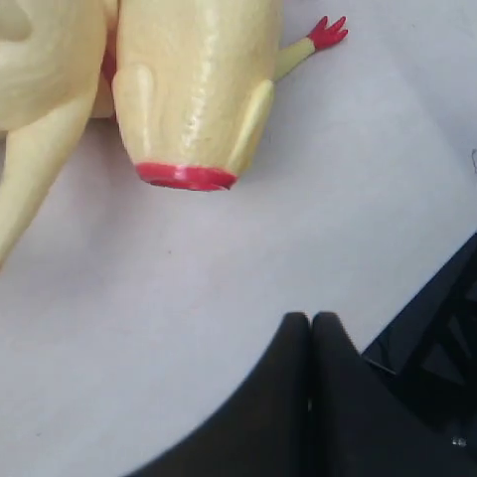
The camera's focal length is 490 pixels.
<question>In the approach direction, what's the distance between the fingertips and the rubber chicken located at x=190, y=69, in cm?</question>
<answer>13.9 centimetres</answer>
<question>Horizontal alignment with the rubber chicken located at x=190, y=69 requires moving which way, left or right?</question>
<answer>left</answer>
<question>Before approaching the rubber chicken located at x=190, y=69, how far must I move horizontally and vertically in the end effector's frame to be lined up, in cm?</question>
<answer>5.6 centimetres left, then 5.6 centimetres up</answer>
